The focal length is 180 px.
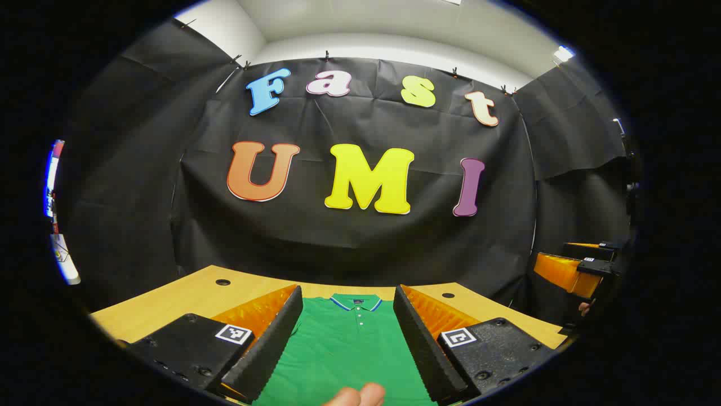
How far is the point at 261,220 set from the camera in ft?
2.116

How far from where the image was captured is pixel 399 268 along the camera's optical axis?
67.0 cm

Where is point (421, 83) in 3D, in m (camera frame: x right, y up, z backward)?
(0.312, 0.704, -0.682)

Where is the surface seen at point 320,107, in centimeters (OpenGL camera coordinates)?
(-17.0, 47.2, -65.9)

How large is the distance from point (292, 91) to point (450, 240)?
1.055 m

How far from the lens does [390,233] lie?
0.666m

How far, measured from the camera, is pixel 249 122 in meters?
0.645

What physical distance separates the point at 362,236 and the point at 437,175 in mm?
411

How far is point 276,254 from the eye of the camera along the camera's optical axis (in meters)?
0.643

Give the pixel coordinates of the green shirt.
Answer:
[350, 349]

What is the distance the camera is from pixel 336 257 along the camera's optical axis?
0.655m

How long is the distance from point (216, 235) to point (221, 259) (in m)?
0.126

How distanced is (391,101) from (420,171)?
38.3cm

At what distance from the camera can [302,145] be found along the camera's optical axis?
2.174 feet

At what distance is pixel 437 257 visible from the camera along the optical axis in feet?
2.230
